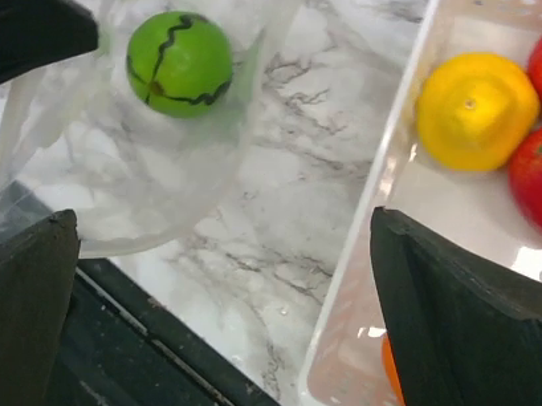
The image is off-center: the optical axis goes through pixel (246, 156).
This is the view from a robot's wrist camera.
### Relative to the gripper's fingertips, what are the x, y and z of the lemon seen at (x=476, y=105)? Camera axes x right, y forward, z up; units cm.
13.0, 13.2, 4.7

